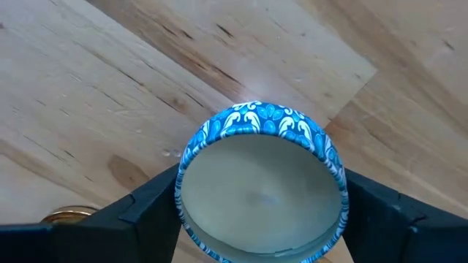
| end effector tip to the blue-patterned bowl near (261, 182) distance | 0.016m. |
